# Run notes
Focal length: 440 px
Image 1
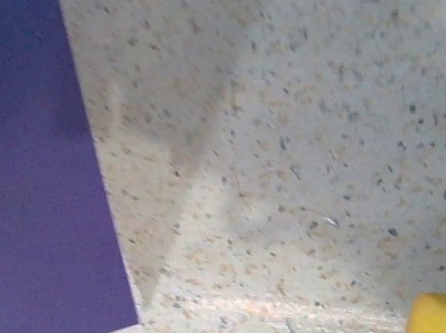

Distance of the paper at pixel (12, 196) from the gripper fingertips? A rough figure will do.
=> 13 cm
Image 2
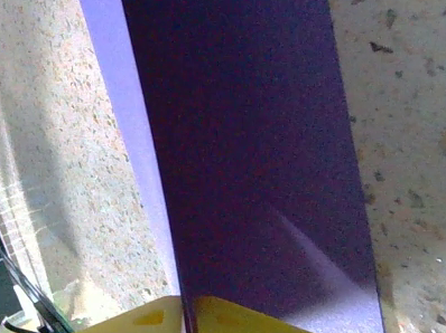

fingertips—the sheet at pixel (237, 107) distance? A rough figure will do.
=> 5 cm
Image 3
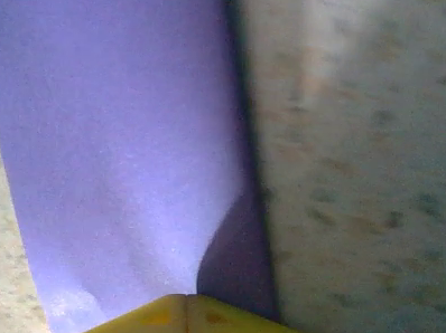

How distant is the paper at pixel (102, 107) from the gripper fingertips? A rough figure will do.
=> 5 cm
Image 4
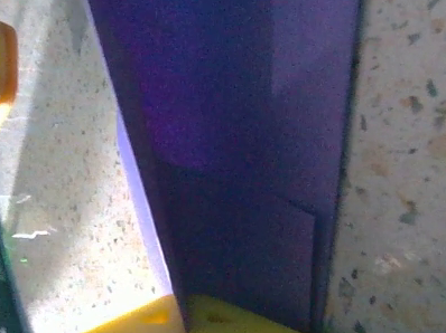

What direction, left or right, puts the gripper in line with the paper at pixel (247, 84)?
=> Right
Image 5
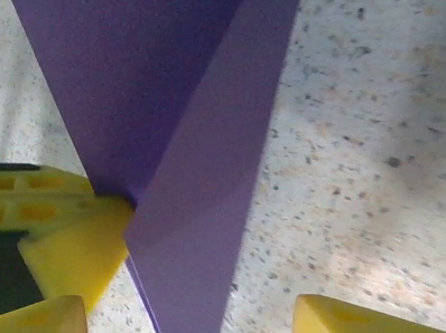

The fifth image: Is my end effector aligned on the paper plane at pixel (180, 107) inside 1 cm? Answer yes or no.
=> No
